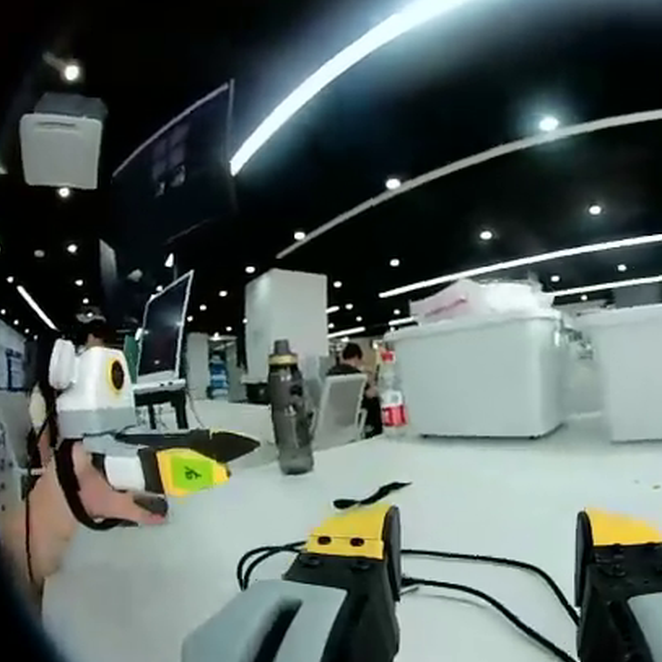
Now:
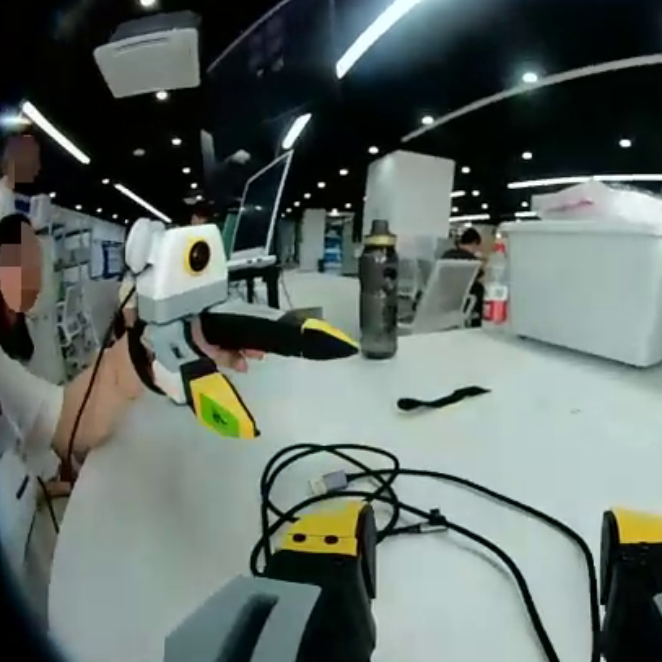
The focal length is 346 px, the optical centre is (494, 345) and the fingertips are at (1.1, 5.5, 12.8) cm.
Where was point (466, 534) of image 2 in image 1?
[441, 585]
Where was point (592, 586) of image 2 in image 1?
[564, 596]
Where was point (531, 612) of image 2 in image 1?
[520, 626]
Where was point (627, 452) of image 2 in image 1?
[550, 501]
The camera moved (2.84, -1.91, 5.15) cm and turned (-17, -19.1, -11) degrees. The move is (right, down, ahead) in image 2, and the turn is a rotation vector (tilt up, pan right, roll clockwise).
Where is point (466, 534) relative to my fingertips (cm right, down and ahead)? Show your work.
In image 1: (441, 585)
Lens distortion: too large to triangulate
Depth by eye ≈ 19.9 cm
Right of the camera ≈ -1.8 cm
Down from the camera ≈ 12.3 cm
From the fingertips = (right, down, depth) - fingertips = (-1.8, 12.3, 19.9) - (1.1, 5.5, 12.8) = (-2.9, 6.8, 7.1) cm
Between the fingers? no
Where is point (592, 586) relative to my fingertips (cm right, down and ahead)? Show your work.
In image 1: (564, 596)
Lens distortion: large, but it mostly cancels out here
Without the rotation = (564, 596) rotated by (17, 19.1, 11) degrees = (635, 498)
Shift in y = 498 - 586 = -88 px
Pixels from centre = 498 - 345 = 153 px
Depth = (focal length · move down - pixels from centre · move ahead) / shift = (346 · (-1.91) - 153 · 5.15) / (-88) = (-660.86 - 787.95) / (-88) = -1448.81 / (-88) = 16.5 cm
Right of the camera ≈ 5.9 cm
Down from the camera ≈ 14.6 cm
From the fingertips = (right, down, depth) - fingertips = (5.9, 14.6, 16.5) - (1.1, 5.5, 12.8) = (4.8, 9.1, 3.7) cm
Between the fingers? no
